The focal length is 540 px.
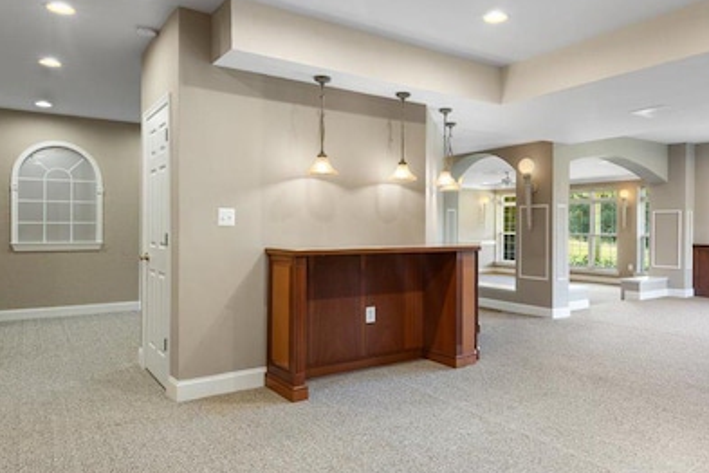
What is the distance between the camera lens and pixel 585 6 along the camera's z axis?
349 centimetres

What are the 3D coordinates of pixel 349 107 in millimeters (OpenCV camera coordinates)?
(-30, -1095, 4579)

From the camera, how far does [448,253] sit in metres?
4.58

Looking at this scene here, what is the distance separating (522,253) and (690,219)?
3566mm

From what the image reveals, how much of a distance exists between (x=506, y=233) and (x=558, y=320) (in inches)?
313

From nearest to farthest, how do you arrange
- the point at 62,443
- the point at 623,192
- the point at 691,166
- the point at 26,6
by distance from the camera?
the point at 62,443 → the point at 26,6 → the point at 691,166 → the point at 623,192

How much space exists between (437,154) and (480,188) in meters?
9.31

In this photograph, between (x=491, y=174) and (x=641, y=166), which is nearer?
(x=641, y=166)

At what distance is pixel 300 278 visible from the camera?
376cm

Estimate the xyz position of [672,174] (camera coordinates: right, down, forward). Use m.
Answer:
(5.46, -1.07, 8.80)

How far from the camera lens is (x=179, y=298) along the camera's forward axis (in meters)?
3.82

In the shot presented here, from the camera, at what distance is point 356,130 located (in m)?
4.62

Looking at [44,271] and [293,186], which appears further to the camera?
[44,271]

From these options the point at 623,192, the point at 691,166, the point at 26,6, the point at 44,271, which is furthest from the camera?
the point at 623,192

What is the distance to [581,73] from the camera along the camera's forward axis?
4178 mm

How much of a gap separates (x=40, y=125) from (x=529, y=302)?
6824 mm

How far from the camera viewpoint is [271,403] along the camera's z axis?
3.70 m

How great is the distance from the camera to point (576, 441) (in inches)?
115

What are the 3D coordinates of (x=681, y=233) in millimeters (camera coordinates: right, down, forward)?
(5578, -46, 8736)

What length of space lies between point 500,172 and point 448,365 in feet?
24.3

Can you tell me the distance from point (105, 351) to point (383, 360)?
8.80 feet

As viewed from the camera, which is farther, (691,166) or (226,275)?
(691,166)

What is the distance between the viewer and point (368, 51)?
160 inches
